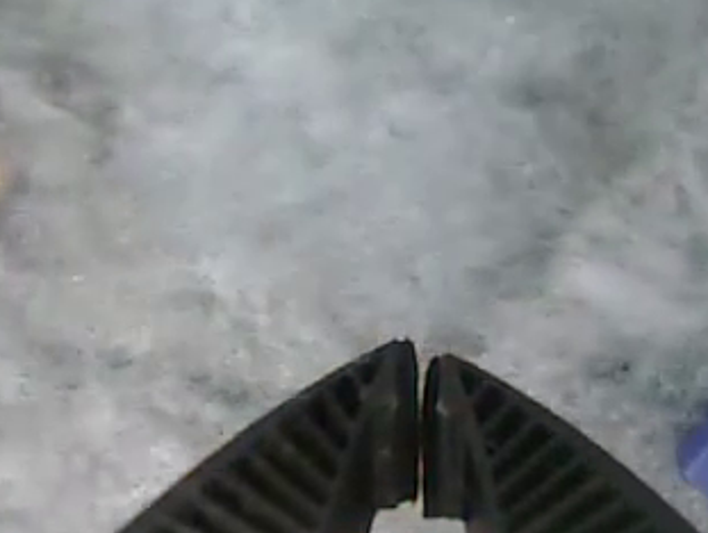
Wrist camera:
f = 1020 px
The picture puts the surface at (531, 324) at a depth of 16.2 centimetres.
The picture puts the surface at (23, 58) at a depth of 15.7 centimetres.
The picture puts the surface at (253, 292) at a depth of 16.6 centimetres.
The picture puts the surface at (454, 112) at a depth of 15.2 centimetres.
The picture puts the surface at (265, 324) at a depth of 16.7 centimetres.
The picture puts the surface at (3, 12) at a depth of 15.5 centimetres.
